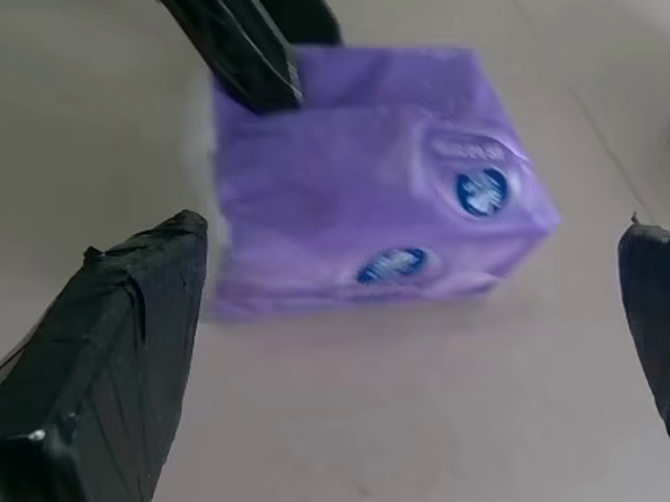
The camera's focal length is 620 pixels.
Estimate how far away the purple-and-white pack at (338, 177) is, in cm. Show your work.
Actual size ≈ 11.1 cm
Edge pixels: (219, 187), (529, 161)
Size in the image = √((529 − 219)² + (187 − 161)²) = 311 px
Distance from the camera = focal length × actual size / size in the image = 620 × 11.1 / 311 = 22.1 cm
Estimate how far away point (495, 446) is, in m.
0.219
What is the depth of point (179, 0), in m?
0.204
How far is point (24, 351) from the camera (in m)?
0.062
